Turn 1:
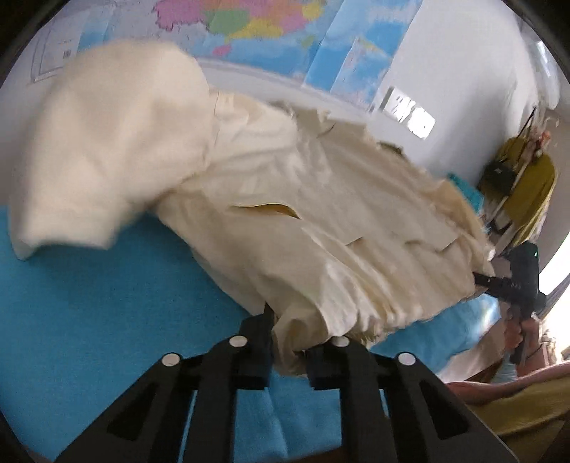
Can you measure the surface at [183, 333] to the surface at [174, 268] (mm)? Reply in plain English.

They're about 48 mm apart.

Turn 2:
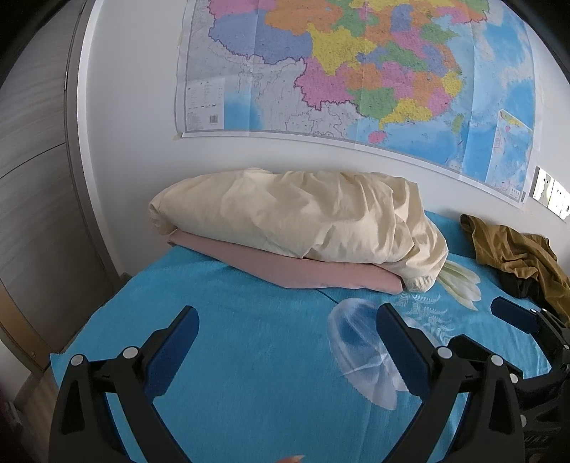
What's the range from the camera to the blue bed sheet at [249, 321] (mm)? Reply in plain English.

It's about 222 mm away.

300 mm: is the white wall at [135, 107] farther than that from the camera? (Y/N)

Y

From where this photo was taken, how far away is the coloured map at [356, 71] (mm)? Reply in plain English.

About 342 mm.

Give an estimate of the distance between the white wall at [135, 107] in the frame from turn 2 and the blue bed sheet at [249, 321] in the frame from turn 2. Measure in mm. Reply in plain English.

Around 757 mm, point to point.

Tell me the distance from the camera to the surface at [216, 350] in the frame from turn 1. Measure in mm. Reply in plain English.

Somewhere near 66 mm.

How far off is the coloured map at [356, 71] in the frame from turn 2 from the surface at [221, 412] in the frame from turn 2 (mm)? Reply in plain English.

It's about 575 mm.

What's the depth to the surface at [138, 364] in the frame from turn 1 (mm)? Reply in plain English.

About 85 mm from the camera.

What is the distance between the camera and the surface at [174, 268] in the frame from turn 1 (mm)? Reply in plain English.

Its depth is about 137 mm.

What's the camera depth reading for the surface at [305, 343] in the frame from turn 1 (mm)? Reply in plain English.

I'd estimate 80 mm.

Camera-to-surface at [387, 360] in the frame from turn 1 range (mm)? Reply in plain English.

Maybe 64 mm.

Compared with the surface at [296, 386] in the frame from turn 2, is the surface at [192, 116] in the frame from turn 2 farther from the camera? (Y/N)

Y

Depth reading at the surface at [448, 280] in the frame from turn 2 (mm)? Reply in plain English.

295 mm or so.

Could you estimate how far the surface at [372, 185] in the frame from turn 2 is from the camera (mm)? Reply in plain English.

289 mm.

